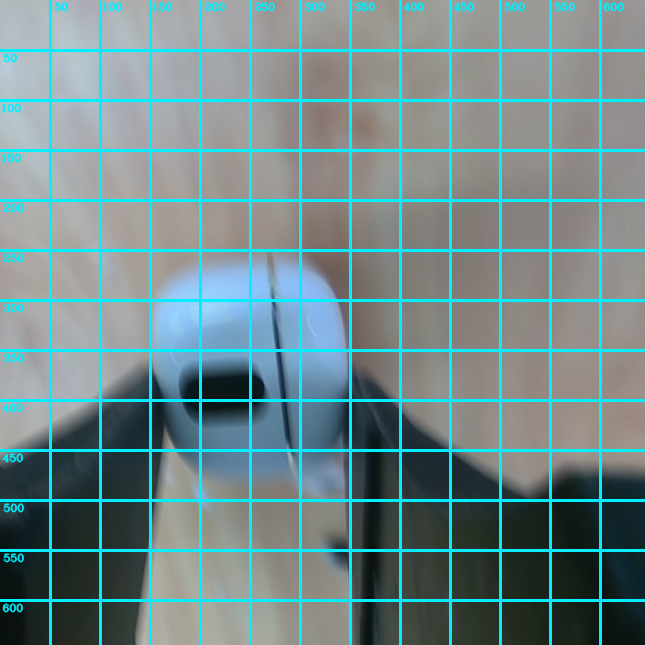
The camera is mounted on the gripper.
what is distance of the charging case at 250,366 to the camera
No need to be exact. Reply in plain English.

I'd say 13 cm.

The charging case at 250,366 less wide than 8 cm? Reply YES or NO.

YES.

